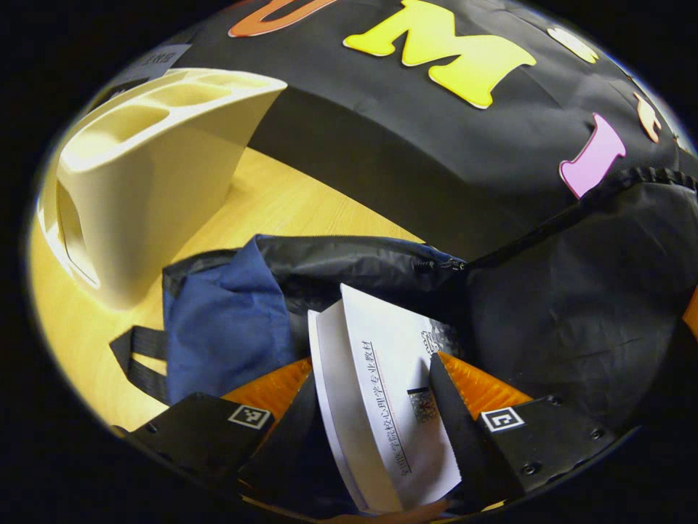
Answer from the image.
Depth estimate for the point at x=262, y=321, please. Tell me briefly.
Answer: The camera is separated from the point at x=262, y=321 by 154mm.
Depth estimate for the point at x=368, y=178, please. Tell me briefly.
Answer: The camera is separated from the point at x=368, y=178 by 436mm.
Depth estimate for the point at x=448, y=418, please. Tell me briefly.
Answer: The camera is separated from the point at x=448, y=418 by 75mm.
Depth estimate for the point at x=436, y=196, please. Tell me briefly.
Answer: The camera is separated from the point at x=436, y=196 by 428mm.
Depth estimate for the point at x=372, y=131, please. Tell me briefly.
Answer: The camera is separated from the point at x=372, y=131 by 363mm.
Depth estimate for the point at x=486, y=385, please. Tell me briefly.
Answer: The camera is separated from the point at x=486, y=385 by 85mm.
